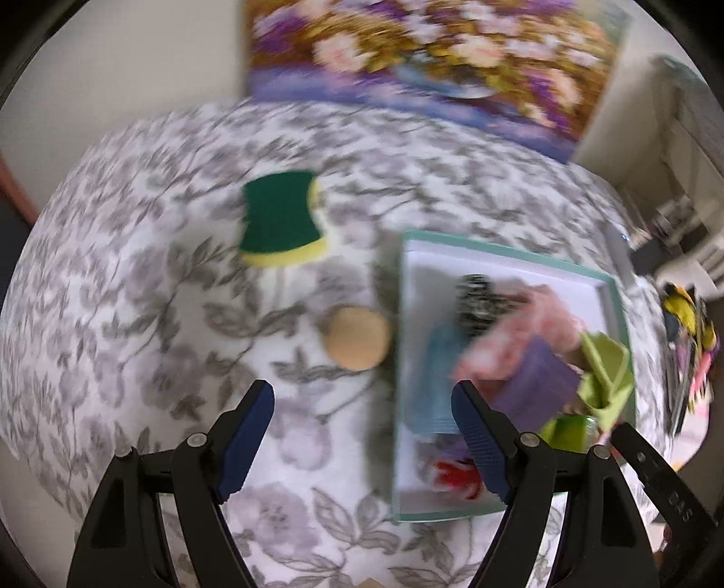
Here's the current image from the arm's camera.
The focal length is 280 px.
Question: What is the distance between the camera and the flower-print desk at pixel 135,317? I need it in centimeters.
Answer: approx. 21.2 centimeters

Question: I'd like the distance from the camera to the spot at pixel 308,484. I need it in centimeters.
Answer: approx. 18.0 centimeters

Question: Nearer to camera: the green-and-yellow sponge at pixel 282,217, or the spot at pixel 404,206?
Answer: the green-and-yellow sponge at pixel 282,217

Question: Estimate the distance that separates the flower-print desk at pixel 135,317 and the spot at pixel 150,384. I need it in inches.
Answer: approx. 2.9 inches

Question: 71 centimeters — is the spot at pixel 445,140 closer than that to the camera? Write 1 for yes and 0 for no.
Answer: 1

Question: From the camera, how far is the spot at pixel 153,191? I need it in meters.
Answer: approx. 0.274 meters

